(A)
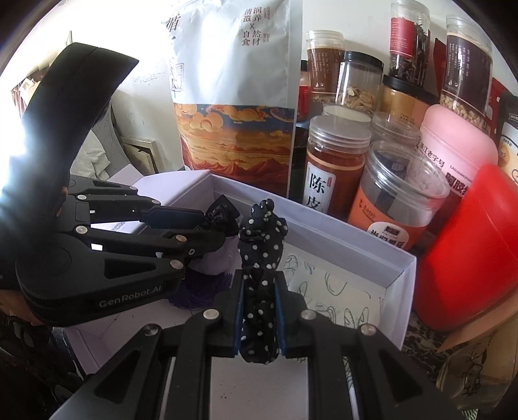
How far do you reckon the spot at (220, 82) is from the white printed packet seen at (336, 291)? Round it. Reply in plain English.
I'd say 0.20 meters.

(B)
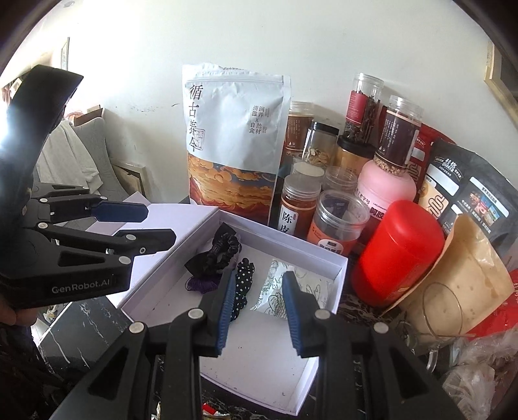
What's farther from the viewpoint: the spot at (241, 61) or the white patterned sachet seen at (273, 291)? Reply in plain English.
The farther one is the spot at (241, 61).

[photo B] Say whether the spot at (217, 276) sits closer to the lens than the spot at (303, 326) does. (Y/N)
N

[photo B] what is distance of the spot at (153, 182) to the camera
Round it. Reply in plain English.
Roughly 0.80 meters.

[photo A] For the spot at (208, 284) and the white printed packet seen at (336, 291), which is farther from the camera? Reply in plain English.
The spot at (208, 284) is the farther one.

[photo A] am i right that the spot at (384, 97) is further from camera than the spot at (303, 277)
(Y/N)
Y

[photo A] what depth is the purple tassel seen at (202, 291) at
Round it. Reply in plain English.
Roughly 0.16 meters from the viewpoint.

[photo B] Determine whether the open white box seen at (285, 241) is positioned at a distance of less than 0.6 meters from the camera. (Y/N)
Y

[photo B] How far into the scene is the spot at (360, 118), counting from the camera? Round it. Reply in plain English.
The depth is 0.29 meters.

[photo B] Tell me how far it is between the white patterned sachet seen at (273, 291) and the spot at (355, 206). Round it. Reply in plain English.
Approximately 0.18 meters.

